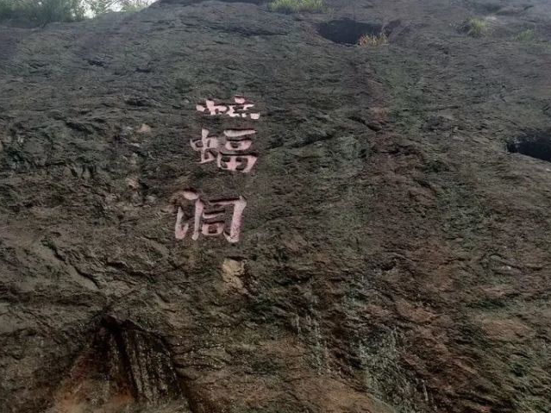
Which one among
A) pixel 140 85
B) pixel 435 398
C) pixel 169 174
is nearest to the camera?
pixel 435 398

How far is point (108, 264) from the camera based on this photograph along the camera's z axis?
13.5 feet

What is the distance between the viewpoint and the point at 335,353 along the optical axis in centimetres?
373

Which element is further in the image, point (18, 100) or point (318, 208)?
point (18, 100)

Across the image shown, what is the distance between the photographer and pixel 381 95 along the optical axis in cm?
640

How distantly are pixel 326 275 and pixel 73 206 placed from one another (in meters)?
2.31

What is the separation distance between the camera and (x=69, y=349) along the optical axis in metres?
3.59

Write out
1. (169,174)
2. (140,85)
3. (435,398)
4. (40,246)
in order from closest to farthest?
1. (435,398)
2. (40,246)
3. (169,174)
4. (140,85)

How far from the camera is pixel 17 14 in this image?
9.18 metres

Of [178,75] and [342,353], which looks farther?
[178,75]

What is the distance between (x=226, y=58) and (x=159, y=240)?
353cm

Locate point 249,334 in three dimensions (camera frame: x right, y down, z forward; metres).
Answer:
(-0.19, 0.92, 3.81)

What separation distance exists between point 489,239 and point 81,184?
3.62 m

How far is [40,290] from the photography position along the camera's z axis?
12.7ft

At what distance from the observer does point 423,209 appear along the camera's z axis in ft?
15.5

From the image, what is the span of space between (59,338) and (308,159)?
2.87 m

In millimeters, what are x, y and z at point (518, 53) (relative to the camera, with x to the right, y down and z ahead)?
(3384, -2142, 7492)

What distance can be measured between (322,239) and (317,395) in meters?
1.36

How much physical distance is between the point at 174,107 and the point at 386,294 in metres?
3.30

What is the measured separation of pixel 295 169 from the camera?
5.18 meters

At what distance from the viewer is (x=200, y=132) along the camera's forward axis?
18.5ft

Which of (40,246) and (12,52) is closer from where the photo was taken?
(40,246)

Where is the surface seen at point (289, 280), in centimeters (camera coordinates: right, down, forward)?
(10, 58, 416)
